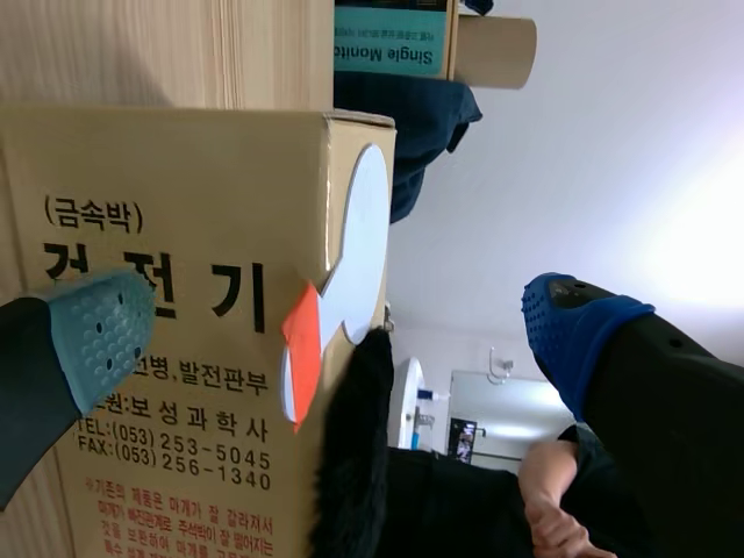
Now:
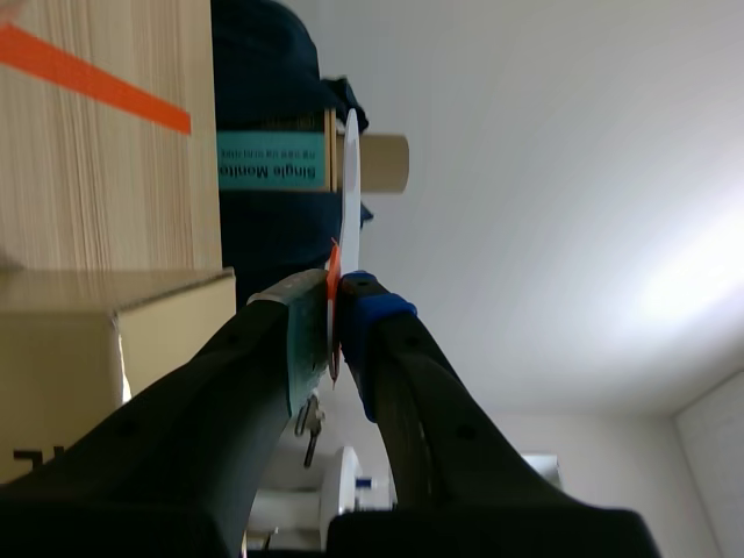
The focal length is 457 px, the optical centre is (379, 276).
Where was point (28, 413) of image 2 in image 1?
[235, 216]
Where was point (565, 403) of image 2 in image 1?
hidden
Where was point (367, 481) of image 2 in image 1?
[429, 393]
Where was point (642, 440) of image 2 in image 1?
hidden
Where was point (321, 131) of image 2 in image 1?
[442, 11]
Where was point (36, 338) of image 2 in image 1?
[247, 133]
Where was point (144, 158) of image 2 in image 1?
[276, 16]
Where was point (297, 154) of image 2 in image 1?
[414, 35]
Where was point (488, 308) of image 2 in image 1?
[577, 235]
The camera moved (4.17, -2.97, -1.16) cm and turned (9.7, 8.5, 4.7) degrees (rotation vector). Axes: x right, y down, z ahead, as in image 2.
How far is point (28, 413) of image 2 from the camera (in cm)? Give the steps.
Match in image 1: (235, 216)
Lens distortion: small
With the camera's turn undone = (235, 216) rotated by (-9.7, -8.5, -4.7) degrees = (156, 308)
Shift in x = 156 − 28 = 128 px
Pixels from centre = 156 − 379 = -223 px
Depth = (focal length × move right − pixels from centre × move ahead) ÷ shift = (457 × 4.17 − (-223) × (-1.16)) ÷ 128 = (1905.69 − 258.68) ÷ 128 = 1647.01 ÷ 128 = 12.9 cm
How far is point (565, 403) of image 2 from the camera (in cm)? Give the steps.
Match in image 1: hidden, so can't triangulate
Estimated depth ≈ 219.5 cm
